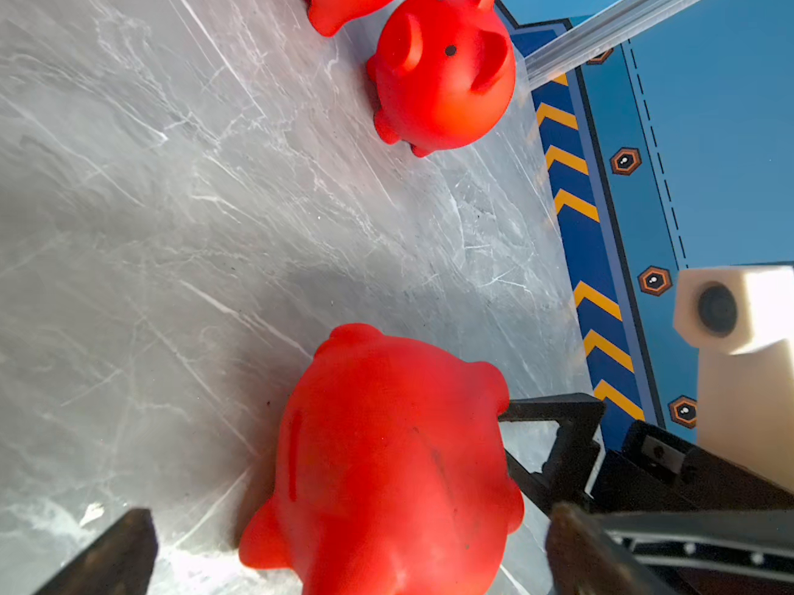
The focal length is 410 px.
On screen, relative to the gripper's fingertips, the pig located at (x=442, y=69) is higher.
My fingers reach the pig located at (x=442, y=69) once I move 6cm right, 9cm up and 25cm forward.
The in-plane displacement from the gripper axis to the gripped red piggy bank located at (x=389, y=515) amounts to 1cm right and 3cm down.
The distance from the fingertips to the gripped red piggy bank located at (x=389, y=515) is 4cm.
